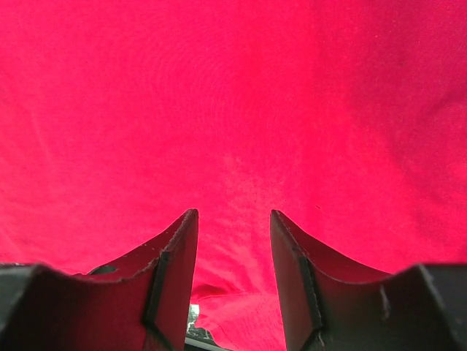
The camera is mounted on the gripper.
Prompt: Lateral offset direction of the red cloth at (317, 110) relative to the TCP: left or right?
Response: right

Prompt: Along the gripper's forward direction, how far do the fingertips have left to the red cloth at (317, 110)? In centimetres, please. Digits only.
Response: 8.3

